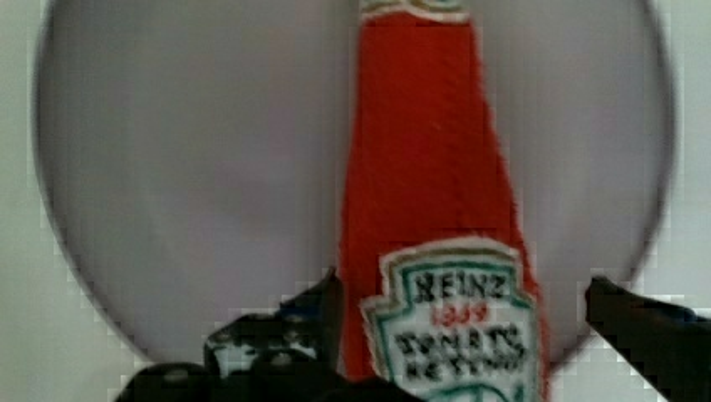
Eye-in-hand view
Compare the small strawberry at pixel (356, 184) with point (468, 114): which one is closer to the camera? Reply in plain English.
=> No small strawberry in view, so I can't say.
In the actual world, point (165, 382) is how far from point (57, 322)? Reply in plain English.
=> They're about 14.3cm apart.
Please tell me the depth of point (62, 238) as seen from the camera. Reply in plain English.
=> I'd estimate 20.8cm.
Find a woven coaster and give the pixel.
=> I can't find the woven coaster in this picture.
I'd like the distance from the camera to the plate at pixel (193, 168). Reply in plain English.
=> 20.8cm or so.
